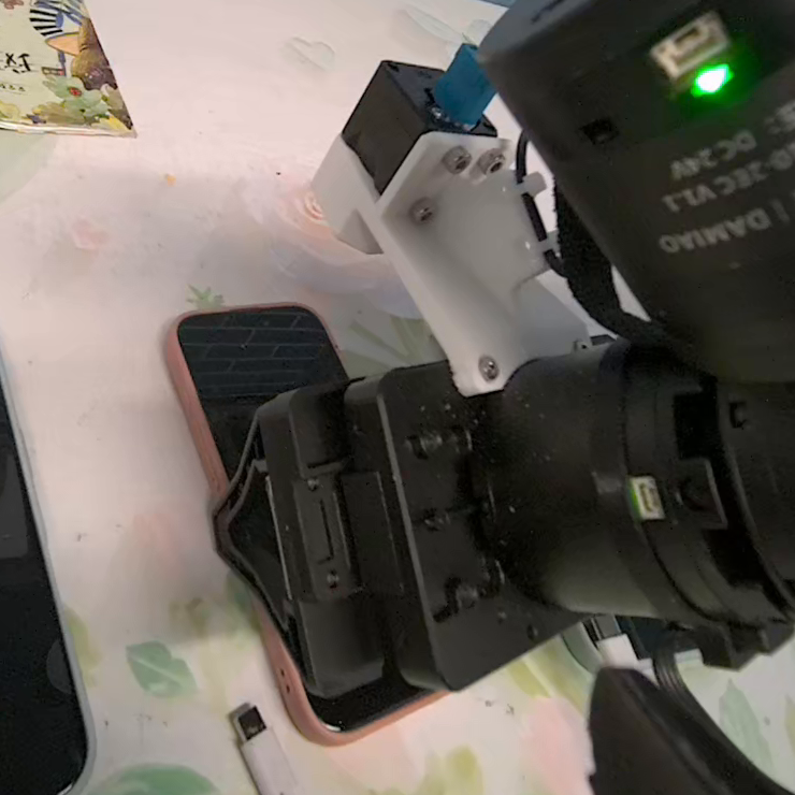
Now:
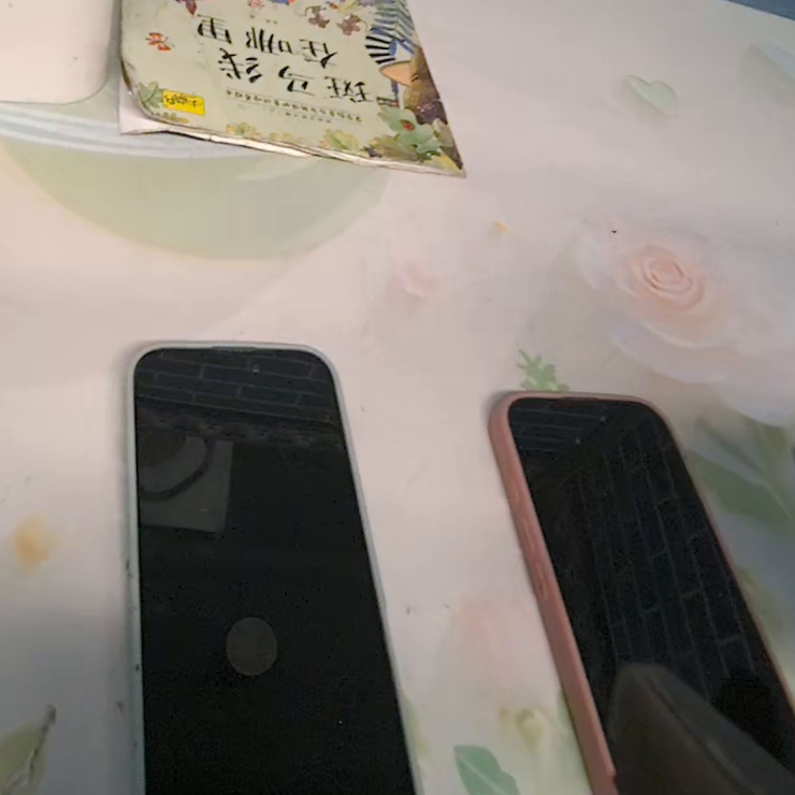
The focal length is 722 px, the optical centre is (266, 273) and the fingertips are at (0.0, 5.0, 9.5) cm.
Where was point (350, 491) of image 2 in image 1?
[9, 438]
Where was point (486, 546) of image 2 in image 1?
[160, 463]
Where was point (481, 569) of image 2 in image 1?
[155, 485]
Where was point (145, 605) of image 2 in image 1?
out of view
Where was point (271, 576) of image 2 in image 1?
out of view
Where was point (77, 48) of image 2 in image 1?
out of view
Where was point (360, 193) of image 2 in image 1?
[26, 160]
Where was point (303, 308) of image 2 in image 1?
out of view
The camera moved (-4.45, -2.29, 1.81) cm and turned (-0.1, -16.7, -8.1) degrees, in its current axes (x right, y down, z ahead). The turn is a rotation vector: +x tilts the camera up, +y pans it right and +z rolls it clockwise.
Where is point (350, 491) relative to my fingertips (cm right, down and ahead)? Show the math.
In image 1: (9, 438)
Lens distortion: small
Corrected for the turn = (9, 438) rotated by (0.1, 16.7, 8.1) degrees = (210, 406)
Disparity in x = 210 - 350 = -140 px
Pixels from centre = 210 - 266 = -56 px
Depth = (focal length × move right - pixels from centre × move ahead) / disparity = (722 × (-4.45) - (-56) × 1.81) / (-140) = (-3212.9 - (-101.36)) / (-140) = -3111.54 / (-140) = 22.2 cm
Right of the camera ≈ 2.6 cm
Down from the camera ≈ 6.2 cm
From the fingertips = (right, down, depth) - fingertips = (2.6, 6.2, 22.2) - (0.0, 5.0, 9.5) = (2.6, 1.2, 12.7) cm
Between the fingers? no
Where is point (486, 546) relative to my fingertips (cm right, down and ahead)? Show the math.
In image 1: (160, 463)
Lens distortion: small
Corrected for the turn = (160, 463) rotated by (0.1, 16.7, 8.1) degrees = (346, 459)
Disparity in x = 346 - 486 = -140 px
Pixels from centre = 346 - 266 = 80 px
Depth = (focal length × move right - pixels from centre × move ahead) / disparity = (722 × (-4.45) - 80 × 1.81) / (-140) = (-3212.9 - 144.8) / (-140) = -3357.7 / (-140) = 24.0 cm
Right of the camera ≈ 7.3 cm
Down from the camera ≈ 8.4 cm
From the fingertips = (right, down, depth) - fingertips = (7.3, 8.4, 24.0) - (0.0, 5.0, 9.5) = (7.3, 3.4, 14.5) cm
Between the fingers? no
